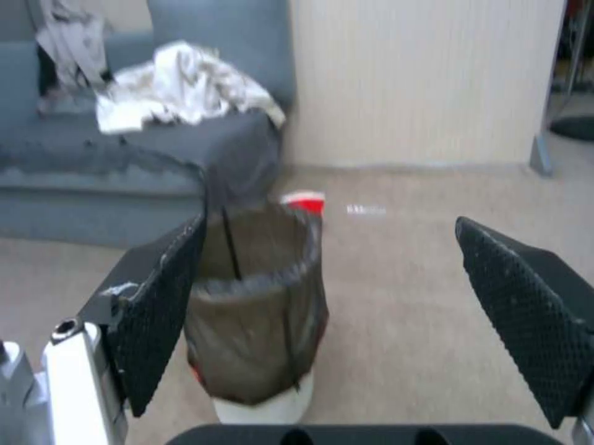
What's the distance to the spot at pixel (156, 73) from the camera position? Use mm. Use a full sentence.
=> From where the picture was taken, the spot at pixel (156, 73) is about 1153 millimetres away.
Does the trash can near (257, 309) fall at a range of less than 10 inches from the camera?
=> no
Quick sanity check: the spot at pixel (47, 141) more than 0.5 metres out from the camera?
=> yes
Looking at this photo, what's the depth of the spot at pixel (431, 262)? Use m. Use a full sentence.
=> Looking through the camera, the spot at pixel (431, 262) is about 0.872 metres away.
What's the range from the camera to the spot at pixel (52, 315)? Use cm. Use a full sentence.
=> In this image, the depth of the spot at pixel (52, 315) is roughly 81.9 centimetres.
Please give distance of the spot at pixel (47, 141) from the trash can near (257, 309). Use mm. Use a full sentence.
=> The spot at pixel (47, 141) and the trash can near (257, 309) sit about 1039 millimetres from each other.
